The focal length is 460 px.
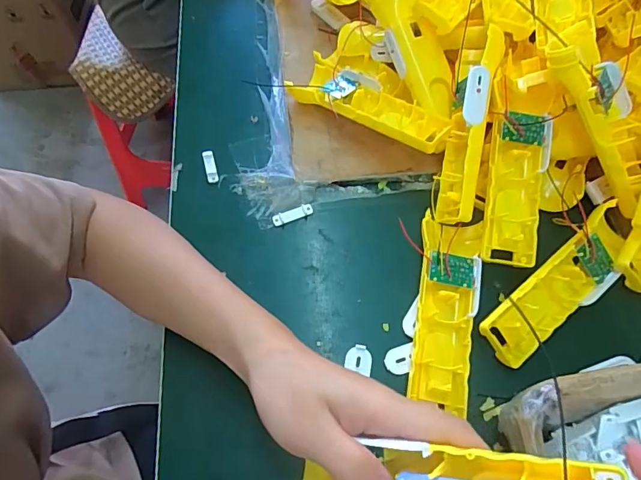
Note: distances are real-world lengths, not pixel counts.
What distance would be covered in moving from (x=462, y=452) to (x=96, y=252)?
29.1 cm

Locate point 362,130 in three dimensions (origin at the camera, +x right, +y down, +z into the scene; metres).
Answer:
(0.040, -0.106, 0.440)

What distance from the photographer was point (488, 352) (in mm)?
353

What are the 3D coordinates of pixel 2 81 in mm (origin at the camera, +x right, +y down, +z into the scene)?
(-986, -492, 1409)

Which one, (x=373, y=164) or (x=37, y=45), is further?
(x=37, y=45)

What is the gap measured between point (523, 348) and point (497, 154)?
0.158m

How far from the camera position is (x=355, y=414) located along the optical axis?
0.731 ft

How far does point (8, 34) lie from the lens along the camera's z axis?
50.43 inches

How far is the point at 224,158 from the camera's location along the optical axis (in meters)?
0.440

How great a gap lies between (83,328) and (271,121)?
85.6cm

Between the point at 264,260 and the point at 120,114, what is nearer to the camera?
the point at 264,260

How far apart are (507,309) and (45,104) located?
1.611m

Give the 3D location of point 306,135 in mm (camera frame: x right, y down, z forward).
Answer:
(-14, -103, 450)

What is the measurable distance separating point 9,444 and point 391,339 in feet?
0.879

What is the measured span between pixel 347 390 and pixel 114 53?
92.3 cm

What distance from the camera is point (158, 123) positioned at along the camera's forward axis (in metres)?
1.415

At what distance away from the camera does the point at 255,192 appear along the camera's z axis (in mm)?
423

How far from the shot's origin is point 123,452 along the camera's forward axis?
1.394 ft

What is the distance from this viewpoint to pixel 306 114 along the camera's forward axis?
0.461 meters

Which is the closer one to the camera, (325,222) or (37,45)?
(325,222)

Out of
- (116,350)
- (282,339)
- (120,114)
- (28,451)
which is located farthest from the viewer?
(116,350)

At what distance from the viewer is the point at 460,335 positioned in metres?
0.350

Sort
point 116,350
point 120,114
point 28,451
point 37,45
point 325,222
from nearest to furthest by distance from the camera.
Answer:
1. point 28,451
2. point 325,222
3. point 120,114
4. point 116,350
5. point 37,45
